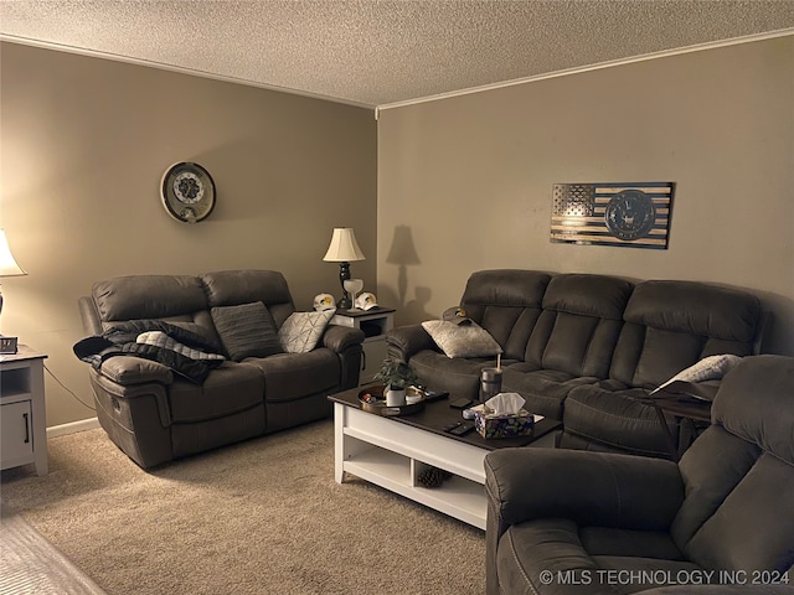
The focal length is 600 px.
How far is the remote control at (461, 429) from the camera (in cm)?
265.2
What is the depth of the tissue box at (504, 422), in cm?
257.2
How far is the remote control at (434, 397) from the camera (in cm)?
313.5
